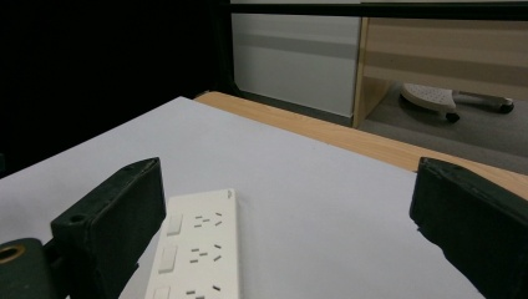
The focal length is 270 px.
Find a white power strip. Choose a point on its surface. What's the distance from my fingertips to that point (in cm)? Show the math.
Where the fingertips would meet: at (284, 165), depth: about 11.2 cm
White power strip: at (194, 265), depth: about 26.1 cm
Forward = object depth - fingertip depth = 26.1 - 11.2 = 14.9 cm
Right of the fingertips: about -7.5 cm
Down from the fingertips: about 10.6 cm
Distance = sqrt(forward^2 + right^2 + down^2) = sqrt(14.9^2 + (-7.5)^2 + 10.6^2) = 19.8 cm
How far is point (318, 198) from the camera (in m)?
0.350
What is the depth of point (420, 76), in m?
1.303
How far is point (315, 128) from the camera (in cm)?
52.9
